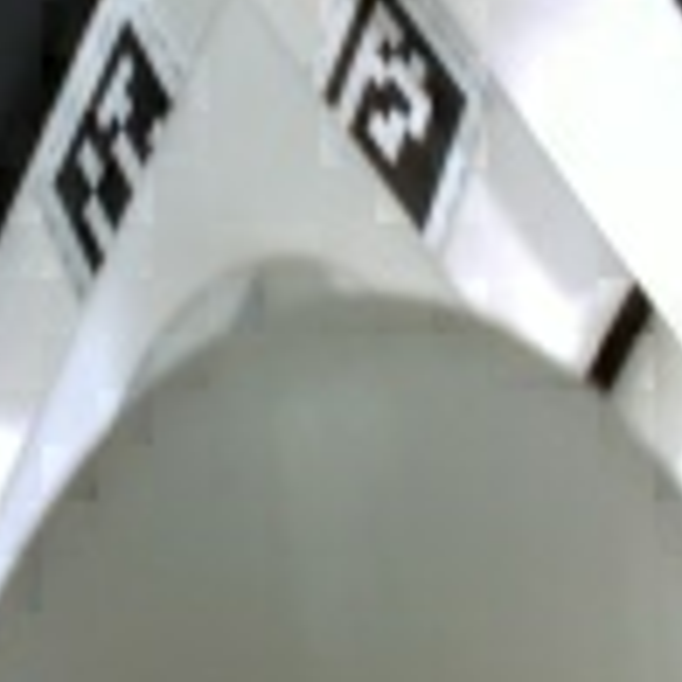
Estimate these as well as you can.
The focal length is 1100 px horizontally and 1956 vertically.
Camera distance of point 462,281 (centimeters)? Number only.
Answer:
17.9
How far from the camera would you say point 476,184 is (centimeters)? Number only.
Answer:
17.8
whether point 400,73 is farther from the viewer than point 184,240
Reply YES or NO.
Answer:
YES.
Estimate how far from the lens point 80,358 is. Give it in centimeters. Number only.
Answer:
12.8
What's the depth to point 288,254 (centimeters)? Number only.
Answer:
12.7
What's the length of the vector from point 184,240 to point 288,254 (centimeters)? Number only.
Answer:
1.2
